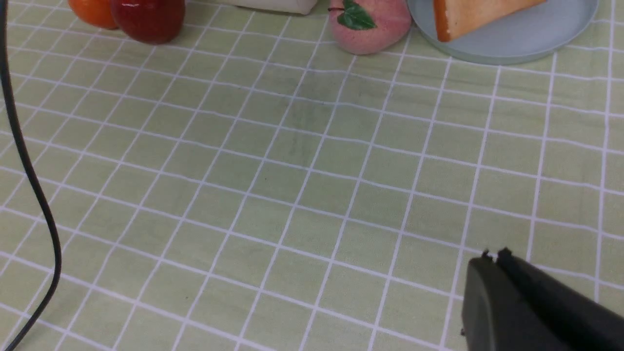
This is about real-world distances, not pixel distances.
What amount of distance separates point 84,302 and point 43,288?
47 millimetres

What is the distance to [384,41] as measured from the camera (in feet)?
1.45

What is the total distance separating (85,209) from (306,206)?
21.9cm

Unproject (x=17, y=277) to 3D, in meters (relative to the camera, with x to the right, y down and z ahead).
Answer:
(-0.278, 0.086, 0.405)

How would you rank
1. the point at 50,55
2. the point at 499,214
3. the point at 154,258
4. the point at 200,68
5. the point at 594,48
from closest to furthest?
the point at 499,214
the point at 154,258
the point at 594,48
the point at 200,68
the point at 50,55

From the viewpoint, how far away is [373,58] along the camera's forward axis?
0.47 m

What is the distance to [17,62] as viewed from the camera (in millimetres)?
571

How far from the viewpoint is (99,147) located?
47.2 cm

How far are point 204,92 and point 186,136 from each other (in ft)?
0.20

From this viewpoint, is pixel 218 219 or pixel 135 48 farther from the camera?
pixel 135 48

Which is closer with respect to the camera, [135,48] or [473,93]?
[473,93]

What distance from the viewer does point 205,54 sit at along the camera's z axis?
0.52 meters

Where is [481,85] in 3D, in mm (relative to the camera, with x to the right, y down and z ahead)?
(155, -95, 431)

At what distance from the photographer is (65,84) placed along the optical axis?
1.748 feet

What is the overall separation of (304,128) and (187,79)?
16.3 cm

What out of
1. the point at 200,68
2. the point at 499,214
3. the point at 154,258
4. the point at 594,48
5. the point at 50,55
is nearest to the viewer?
the point at 499,214

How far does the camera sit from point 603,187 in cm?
35.7

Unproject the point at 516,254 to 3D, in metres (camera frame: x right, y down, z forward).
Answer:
(0.150, 0.055, 0.342)

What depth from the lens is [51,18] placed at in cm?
60.6

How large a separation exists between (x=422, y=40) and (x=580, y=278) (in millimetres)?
280

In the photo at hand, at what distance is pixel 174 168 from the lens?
0.44 m

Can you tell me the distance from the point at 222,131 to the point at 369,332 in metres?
0.25

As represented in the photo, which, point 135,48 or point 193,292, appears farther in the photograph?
point 135,48
